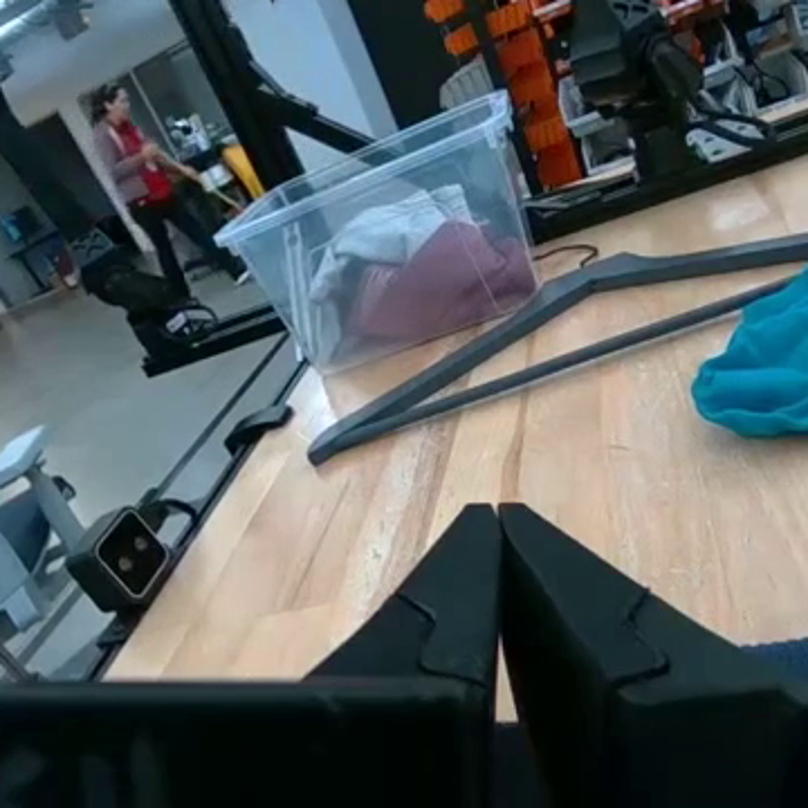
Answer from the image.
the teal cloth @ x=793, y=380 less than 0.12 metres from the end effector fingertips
no
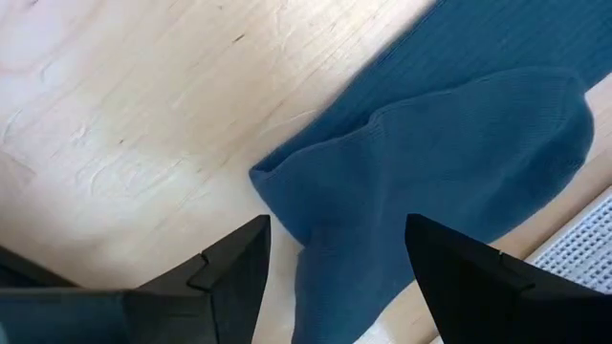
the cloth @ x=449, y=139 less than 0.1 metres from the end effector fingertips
yes
